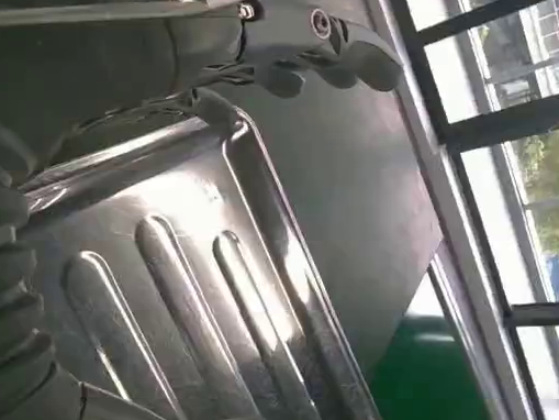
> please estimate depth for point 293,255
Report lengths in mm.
~298 millimetres
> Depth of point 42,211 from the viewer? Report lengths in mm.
~194 millimetres
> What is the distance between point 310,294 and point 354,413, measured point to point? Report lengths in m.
~0.087 metres
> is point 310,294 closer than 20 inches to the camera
yes
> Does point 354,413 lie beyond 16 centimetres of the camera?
yes
